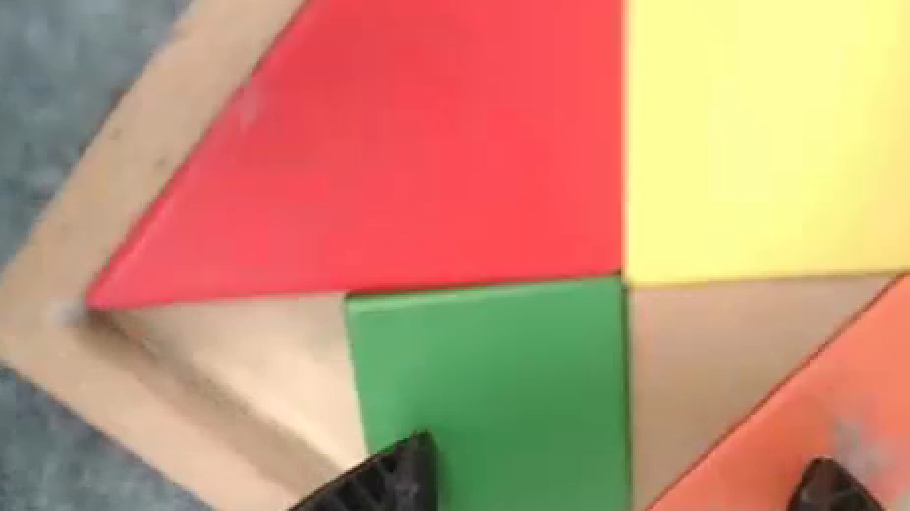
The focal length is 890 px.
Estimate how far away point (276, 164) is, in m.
0.114
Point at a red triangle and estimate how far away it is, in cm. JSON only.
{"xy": [407, 130], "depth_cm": 11.2}
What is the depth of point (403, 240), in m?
0.117
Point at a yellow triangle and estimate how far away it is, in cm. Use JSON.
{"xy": [822, 95], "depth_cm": 11.0}
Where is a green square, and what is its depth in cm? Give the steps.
Position in the image: (498, 399)
Edges: (361, 415), (628, 395)
Apparent size = √((628 − 361)² + (415 − 395)²) = 268 px
True size ≈ 3.8 cm
Distance = focal length × true size ÷ apparent size = 890 × 3.8 ÷ 268 = 12.6 cm
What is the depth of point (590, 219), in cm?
11.6
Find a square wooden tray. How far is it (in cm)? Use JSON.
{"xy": [232, 449], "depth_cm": 12.8}
